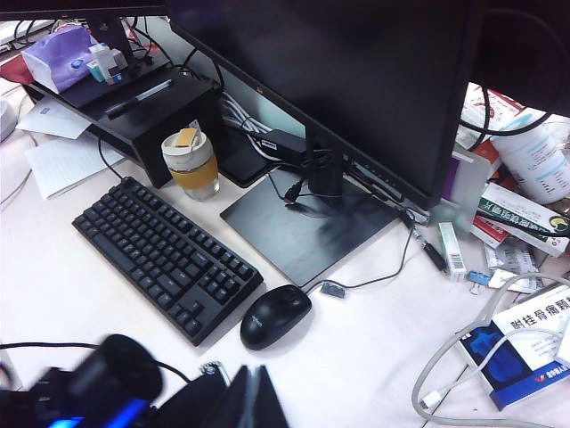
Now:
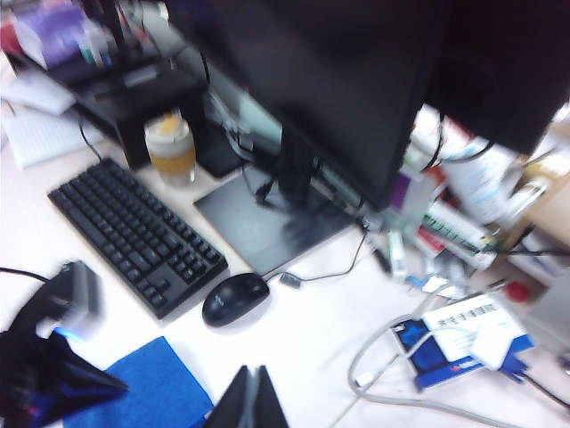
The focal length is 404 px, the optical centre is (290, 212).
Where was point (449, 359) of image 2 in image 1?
[531, 368]
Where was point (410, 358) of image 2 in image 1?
[483, 370]
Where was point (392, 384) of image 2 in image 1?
[465, 403]
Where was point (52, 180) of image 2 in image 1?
[75, 207]
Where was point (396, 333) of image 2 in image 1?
[464, 341]
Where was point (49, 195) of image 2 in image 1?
[73, 223]
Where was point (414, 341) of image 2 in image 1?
[486, 350]
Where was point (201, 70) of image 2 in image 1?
[214, 73]
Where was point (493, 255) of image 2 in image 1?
[568, 237]
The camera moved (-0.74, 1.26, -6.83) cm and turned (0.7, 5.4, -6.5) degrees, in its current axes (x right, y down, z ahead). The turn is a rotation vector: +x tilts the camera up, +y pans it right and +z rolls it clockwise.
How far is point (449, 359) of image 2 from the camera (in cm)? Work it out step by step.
Match in image 1: (531, 368)
Lens distortion: small
Without the rotation = (531, 368) rotated by (-0.7, -5.4, 6.5) degrees = (465, 389)
Disparity in y = 389 - 359 = 30 px
Pixels from centre = 389 - 212 = 177 px
Depth = (focal length * move down - pixels from centre * move ahead) / disparity = (404 * 1.26 - 177 * (-6.83)) / 30 = (509.04 - (-1208.91)) / 30 = 1717.95 / 30 = 57.3 cm
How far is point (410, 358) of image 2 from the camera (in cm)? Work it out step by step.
Match in image 1: (483, 370)
Lens distortion: small
Without the rotation = (483, 370) rotated by (-0.7, -5.4, 6.5) degrees = (421, 388)
Disparity in y = 388 - 358 = 30 px
Pixels from centre = 388 - 212 = 176 px
Depth = (focal length * move down - pixels from centre * move ahead) / disparity = (404 * 1.26 - 176 * (-6.83)) / 30 = (509.04 - (-1202.08)) / 30 = 1711.12 / 30 = 57.0 cm
